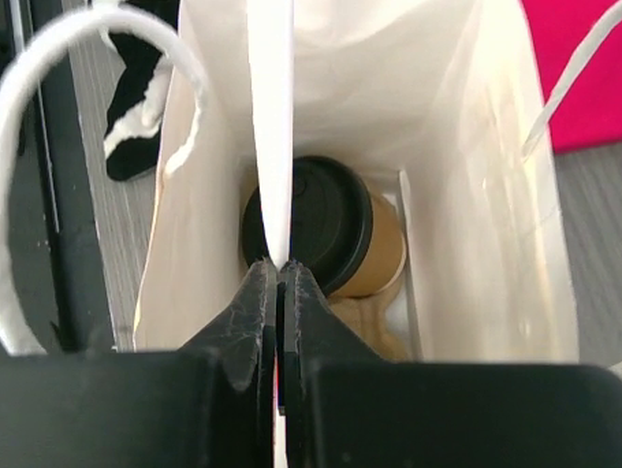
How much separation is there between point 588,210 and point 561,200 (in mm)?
22

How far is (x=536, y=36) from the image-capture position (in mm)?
441

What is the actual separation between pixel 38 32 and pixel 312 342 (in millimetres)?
523

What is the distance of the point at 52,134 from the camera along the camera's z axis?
18.49 inches

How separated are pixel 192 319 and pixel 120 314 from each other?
261 millimetres

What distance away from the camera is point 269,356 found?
87 mm

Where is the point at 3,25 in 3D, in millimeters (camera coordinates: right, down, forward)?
(-288, -195, 481)

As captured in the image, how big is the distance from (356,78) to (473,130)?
2.20 inches

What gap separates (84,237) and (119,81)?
13.9cm

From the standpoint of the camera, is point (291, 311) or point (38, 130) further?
point (38, 130)

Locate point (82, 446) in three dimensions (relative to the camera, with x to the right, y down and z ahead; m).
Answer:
(-0.013, 0.012, 0.031)

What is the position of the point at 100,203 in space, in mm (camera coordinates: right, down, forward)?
(-179, -26, 447)

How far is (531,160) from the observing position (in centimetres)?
17.2

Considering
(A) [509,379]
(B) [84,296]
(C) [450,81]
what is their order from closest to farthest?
(A) [509,379] → (C) [450,81] → (B) [84,296]

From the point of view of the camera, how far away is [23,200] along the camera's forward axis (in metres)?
0.45

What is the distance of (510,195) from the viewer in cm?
18.7

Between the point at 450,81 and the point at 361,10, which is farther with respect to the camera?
the point at 450,81

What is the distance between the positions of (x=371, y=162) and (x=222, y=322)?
27.1 cm

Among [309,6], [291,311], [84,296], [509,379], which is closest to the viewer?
[509,379]

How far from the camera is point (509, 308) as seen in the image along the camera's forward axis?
0.19m

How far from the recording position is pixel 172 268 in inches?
6.76

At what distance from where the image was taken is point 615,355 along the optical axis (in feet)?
1.32

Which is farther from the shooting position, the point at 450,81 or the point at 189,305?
the point at 450,81
